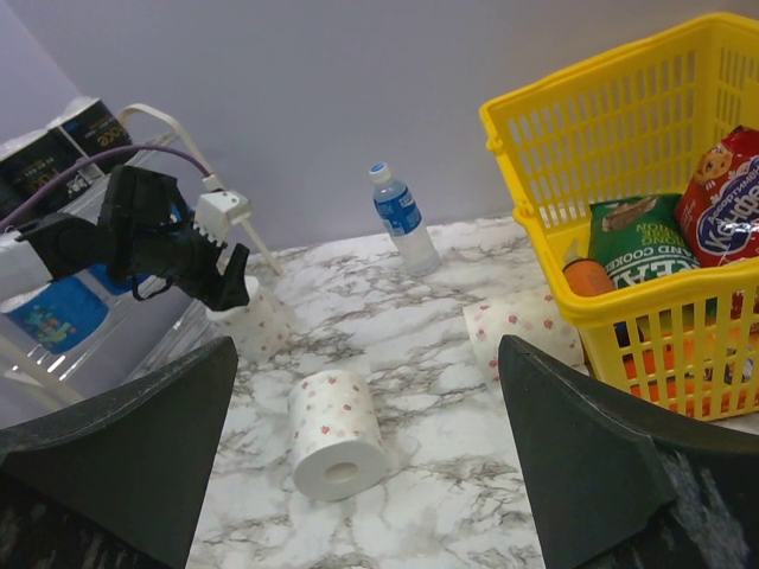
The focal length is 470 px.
The white red-dotted paper towel roll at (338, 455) is the target; the vertical direction the green packet needs to travel in the image is down.
The side of the image the green packet must move toward to reach the white red-dotted paper towel roll is the left.
